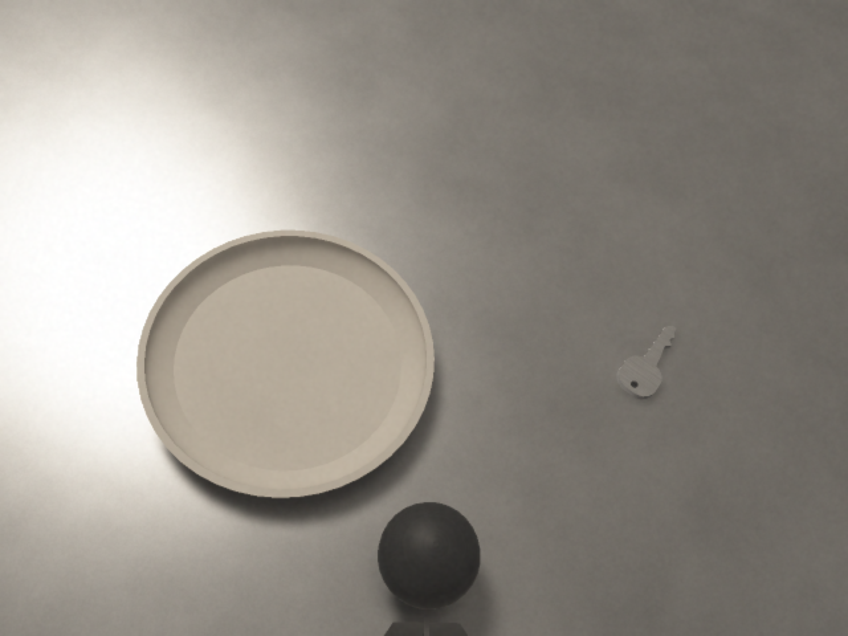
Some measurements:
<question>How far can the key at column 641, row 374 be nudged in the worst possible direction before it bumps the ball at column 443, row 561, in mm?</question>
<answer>114 mm</answer>
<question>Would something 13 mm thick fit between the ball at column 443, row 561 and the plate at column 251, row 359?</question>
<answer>Yes</answer>
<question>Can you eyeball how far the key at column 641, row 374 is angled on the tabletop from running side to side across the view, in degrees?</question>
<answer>52 deg</answer>
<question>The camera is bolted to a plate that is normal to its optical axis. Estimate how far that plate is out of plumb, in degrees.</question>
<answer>62 deg</answer>
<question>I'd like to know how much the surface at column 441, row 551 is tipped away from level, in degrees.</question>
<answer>10 deg</answer>
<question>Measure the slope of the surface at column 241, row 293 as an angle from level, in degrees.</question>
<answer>0 deg</answer>
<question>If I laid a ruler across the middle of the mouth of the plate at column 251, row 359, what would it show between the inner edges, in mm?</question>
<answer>131 mm</answer>
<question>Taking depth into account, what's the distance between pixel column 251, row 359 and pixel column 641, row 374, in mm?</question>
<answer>195 mm</answer>
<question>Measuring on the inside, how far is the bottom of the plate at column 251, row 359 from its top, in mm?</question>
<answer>10 mm</answer>
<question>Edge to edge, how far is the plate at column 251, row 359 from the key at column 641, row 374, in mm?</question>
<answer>96 mm</answer>
